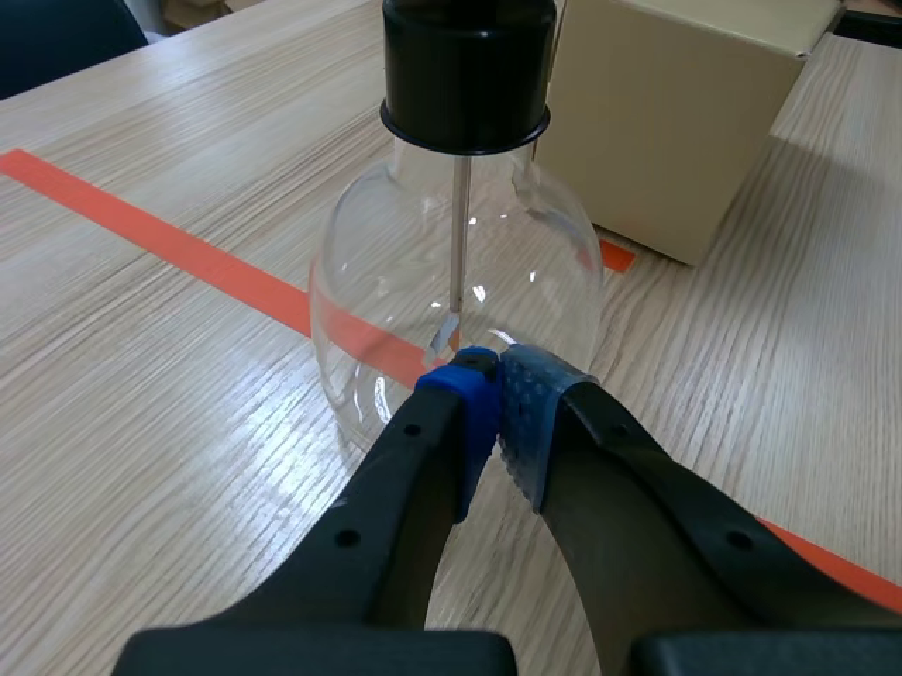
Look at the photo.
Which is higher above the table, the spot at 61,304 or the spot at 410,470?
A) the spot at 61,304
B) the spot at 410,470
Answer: B
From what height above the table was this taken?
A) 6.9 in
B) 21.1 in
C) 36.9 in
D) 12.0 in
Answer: A
